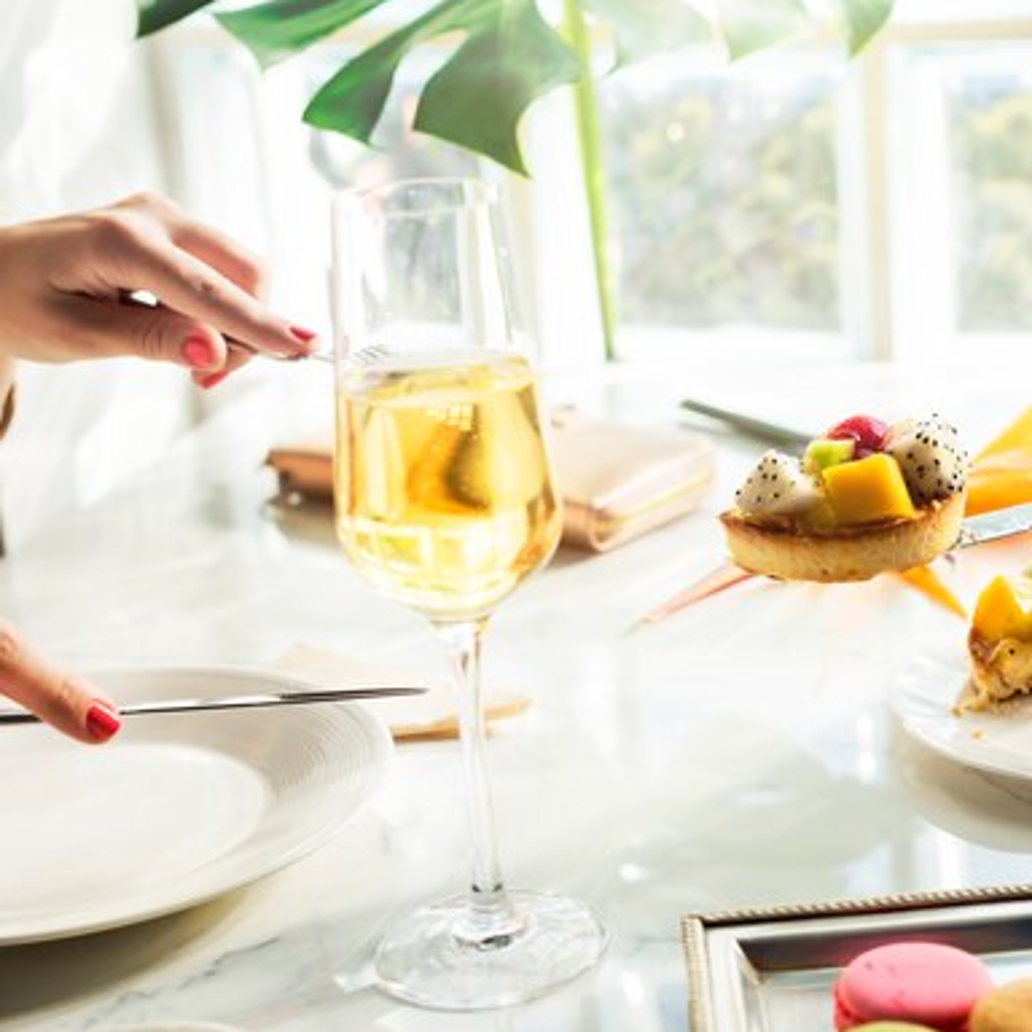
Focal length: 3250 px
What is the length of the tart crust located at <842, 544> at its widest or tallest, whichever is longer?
7.8 centimetres
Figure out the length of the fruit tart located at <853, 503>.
8.8 centimetres
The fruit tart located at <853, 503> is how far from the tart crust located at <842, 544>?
1.5 centimetres
